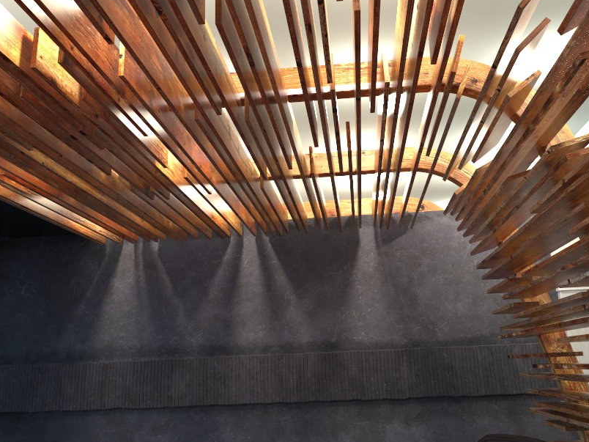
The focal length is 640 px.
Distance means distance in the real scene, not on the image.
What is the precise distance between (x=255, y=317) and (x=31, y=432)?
2480 millimetres

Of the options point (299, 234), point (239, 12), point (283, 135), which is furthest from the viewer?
point (299, 234)

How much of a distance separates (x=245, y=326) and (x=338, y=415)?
1.23 meters

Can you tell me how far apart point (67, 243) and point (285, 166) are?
3.44m

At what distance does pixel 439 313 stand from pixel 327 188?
1.92m

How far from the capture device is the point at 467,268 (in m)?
6.62

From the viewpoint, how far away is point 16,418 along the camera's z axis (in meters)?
6.76

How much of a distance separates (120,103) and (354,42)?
1.28m

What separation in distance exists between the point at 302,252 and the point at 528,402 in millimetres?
2553

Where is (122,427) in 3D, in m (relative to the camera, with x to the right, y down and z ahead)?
(-1.69, 2.01, 6.64)

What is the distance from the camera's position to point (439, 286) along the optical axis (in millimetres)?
6607

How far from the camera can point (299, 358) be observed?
658 cm

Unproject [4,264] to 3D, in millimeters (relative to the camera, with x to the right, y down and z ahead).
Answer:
(-3155, 470, 7110)

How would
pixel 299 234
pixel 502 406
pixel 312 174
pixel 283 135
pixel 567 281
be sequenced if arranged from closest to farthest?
pixel 567 281, pixel 283 135, pixel 312 174, pixel 502 406, pixel 299 234

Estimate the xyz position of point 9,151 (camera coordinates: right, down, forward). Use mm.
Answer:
(-1747, -425, 3903)

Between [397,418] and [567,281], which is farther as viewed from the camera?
[397,418]

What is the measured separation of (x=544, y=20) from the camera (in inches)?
105

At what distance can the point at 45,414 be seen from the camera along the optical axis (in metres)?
6.74

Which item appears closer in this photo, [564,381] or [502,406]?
[564,381]

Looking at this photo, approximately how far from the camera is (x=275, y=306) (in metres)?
6.73

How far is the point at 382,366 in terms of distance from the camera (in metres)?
6.49

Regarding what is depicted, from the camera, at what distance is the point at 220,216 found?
19.2ft

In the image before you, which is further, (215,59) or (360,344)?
(360,344)
